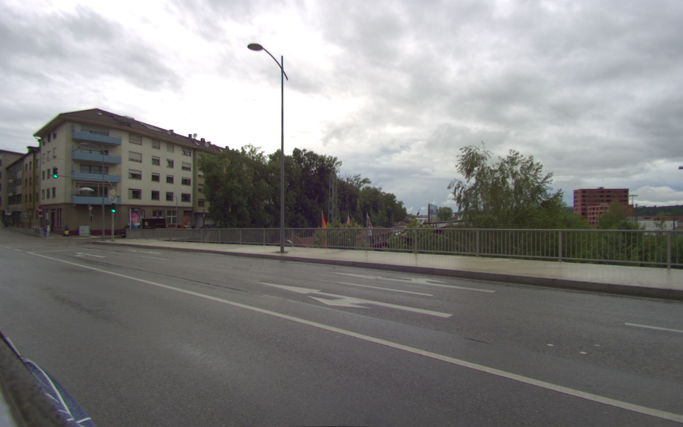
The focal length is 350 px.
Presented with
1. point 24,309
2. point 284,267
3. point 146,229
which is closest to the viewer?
point 24,309

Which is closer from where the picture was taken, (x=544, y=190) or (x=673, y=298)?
(x=673, y=298)

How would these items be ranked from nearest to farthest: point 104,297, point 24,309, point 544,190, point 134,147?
point 24,309 → point 104,297 → point 544,190 → point 134,147

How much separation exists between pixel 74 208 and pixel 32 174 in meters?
24.4

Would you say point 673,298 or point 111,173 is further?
point 111,173

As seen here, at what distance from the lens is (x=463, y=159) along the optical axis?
19.3 metres

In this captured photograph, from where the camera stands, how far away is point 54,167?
5376cm

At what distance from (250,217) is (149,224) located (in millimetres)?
18872

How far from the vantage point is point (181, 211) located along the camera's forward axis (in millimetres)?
67722

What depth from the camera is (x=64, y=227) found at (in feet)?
163

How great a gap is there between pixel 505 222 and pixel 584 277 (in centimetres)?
947

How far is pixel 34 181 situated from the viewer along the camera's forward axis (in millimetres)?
64323

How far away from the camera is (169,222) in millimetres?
68622

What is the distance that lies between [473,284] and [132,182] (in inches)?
2381

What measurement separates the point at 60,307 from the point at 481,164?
18.8 metres

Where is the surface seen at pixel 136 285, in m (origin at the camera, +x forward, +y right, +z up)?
(11.16, -6.27, -2.24)

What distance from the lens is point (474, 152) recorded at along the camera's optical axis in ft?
65.2

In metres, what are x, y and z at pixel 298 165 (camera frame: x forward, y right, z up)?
(71.53, -7.65, 9.15)

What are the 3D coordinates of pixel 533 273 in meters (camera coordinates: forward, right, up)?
(10.17, 5.65, -1.69)

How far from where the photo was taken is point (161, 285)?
1094 cm

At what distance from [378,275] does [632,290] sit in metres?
6.33

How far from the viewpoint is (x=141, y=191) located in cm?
5873

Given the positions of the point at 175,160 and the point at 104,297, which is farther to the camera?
the point at 175,160
